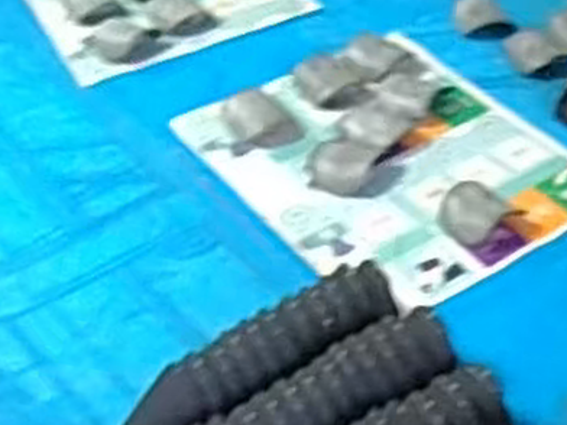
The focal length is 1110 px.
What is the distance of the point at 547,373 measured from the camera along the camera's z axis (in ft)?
3.832

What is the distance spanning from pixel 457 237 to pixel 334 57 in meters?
0.427

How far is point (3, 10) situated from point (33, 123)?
0.346m

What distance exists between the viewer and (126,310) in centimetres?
137.3

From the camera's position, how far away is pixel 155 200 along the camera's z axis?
1.516 meters

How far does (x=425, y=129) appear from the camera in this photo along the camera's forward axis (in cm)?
154.4

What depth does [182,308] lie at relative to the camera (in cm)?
136.6

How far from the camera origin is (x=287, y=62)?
167.5 centimetres

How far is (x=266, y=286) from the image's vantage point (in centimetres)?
136.0

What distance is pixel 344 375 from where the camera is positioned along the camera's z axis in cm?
109.8

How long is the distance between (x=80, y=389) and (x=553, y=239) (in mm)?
574

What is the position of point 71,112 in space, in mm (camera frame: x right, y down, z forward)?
(-294, -143, 1696)

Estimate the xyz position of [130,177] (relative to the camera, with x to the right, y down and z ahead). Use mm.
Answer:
(-197, -46, 1561)

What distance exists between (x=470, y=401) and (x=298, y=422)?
6.50 inches

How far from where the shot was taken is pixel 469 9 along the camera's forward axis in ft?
5.702

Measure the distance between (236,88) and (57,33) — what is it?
0.363 metres

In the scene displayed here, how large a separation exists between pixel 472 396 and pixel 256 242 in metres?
0.440

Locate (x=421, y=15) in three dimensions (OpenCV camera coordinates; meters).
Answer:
(0.219, -0.313, 1.763)
